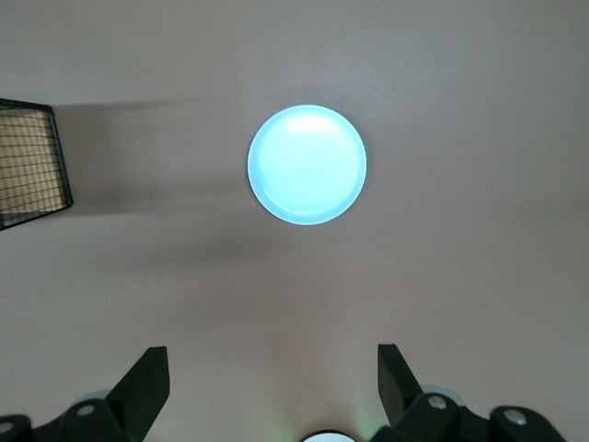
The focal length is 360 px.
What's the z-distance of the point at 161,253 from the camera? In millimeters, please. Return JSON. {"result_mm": 605}
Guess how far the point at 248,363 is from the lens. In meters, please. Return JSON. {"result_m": 0.662}
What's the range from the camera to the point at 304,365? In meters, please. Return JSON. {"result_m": 0.665}
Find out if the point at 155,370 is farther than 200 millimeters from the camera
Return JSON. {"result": false}
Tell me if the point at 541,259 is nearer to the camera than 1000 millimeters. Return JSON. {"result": true}
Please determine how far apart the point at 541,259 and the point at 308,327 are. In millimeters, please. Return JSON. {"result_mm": 427}
